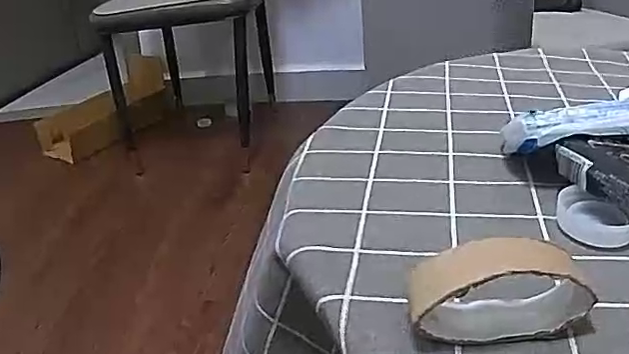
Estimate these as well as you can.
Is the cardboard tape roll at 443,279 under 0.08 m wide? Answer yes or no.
yes
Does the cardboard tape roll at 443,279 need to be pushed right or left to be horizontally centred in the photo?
left
